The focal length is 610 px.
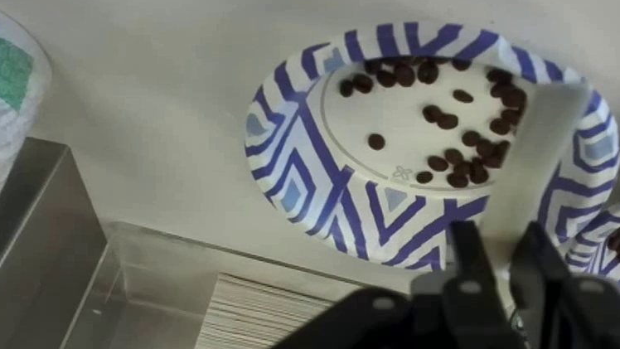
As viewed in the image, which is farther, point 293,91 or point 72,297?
point 72,297

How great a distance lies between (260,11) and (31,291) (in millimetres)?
194

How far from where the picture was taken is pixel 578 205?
0.797 ft

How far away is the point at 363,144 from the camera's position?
29.1cm

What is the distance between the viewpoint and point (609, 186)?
22.9cm

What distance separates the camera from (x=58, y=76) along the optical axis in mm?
301

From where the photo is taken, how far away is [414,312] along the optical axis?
0.402ft

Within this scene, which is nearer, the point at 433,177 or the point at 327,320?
the point at 327,320

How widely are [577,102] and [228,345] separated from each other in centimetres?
30.2

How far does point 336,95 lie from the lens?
10.60 inches

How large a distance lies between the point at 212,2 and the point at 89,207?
7.24 inches

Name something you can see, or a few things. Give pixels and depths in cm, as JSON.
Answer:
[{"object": "pale spoon", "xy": [534, 155], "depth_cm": 14.6}, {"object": "blue-and-white patterned bowl", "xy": [311, 180], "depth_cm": 28.7}]

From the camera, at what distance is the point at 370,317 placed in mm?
113

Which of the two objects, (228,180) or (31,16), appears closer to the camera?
(31,16)

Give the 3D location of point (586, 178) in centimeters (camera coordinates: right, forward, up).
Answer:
(10.9, 23.0, -0.1)

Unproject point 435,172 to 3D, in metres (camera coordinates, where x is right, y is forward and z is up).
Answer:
(0.063, 0.298, 0.001)

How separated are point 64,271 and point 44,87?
12.0cm

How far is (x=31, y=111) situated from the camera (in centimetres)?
27.9
